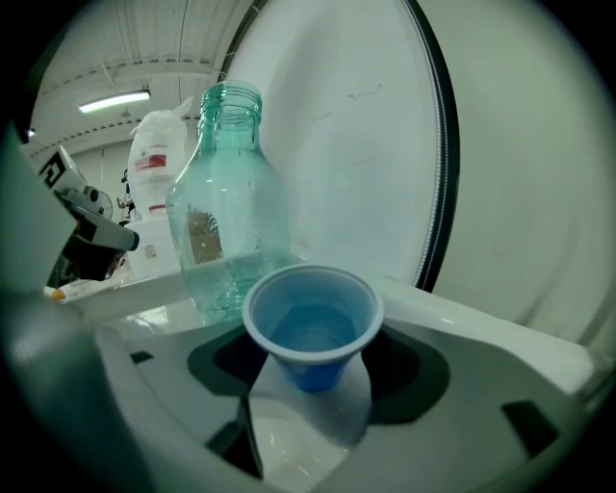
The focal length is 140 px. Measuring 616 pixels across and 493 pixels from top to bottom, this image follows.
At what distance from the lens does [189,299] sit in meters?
0.160

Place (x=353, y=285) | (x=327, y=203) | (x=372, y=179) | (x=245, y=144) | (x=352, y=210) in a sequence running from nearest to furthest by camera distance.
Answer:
1. (x=353, y=285)
2. (x=245, y=144)
3. (x=372, y=179)
4. (x=352, y=210)
5. (x=327, y=203)

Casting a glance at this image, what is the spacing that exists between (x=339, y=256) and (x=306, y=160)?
147mm

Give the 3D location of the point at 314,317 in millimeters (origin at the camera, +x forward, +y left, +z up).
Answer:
(101, -3, -55)

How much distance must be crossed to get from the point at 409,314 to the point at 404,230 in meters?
0.077

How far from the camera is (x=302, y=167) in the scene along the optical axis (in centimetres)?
20.7

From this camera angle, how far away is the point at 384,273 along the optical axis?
0.444ft

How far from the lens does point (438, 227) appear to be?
0.177 meters

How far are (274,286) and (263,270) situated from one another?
4.3 cm

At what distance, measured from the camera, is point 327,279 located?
93 millimetres

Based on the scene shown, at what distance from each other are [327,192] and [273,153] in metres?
0.185

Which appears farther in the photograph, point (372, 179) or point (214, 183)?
point (372, 179)

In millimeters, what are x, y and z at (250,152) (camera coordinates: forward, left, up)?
(109, 52, 80)

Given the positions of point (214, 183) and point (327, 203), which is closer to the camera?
point (214, 183)

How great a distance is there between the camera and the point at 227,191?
10.1 centimetres

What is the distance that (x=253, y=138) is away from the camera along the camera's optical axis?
11.1cm

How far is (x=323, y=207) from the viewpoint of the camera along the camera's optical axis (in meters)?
0.187

